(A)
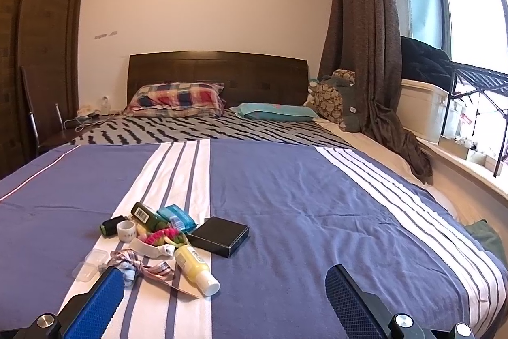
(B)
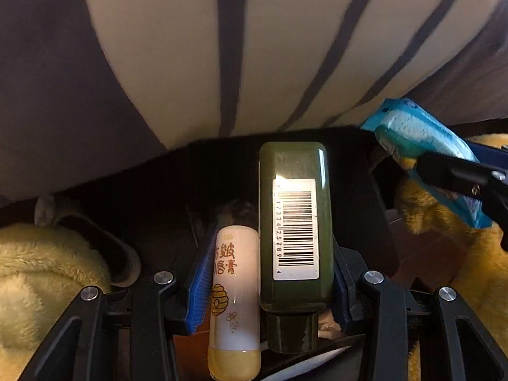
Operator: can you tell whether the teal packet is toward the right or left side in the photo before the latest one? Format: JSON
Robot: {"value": "left"}
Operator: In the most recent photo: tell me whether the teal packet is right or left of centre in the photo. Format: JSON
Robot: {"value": "right"}
